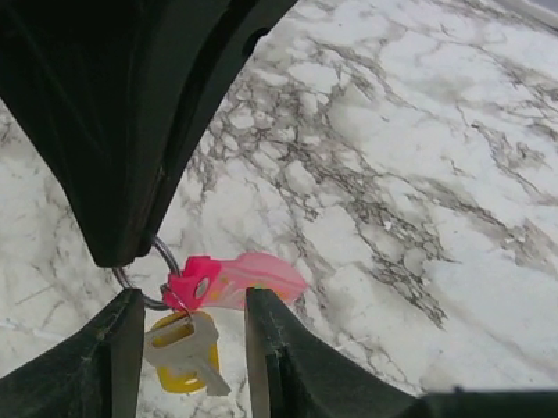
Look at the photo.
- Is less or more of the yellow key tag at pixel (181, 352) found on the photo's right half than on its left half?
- Less
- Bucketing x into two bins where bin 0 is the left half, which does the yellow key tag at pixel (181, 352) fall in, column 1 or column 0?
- Column 0
